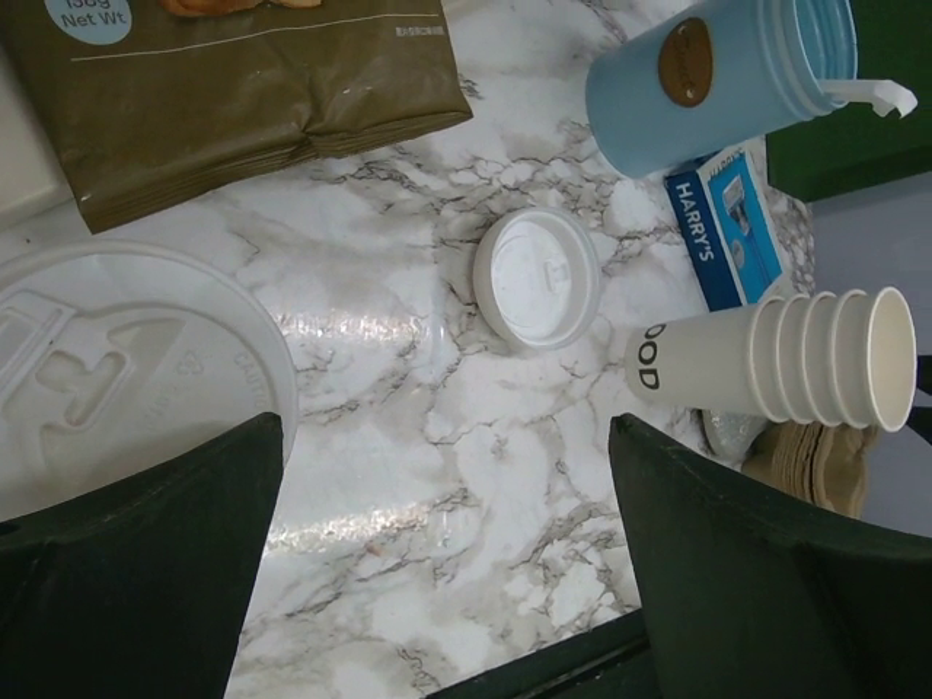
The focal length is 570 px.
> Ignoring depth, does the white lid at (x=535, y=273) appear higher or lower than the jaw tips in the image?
higher
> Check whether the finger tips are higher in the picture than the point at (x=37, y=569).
yes
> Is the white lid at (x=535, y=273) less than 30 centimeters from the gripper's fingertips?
yes
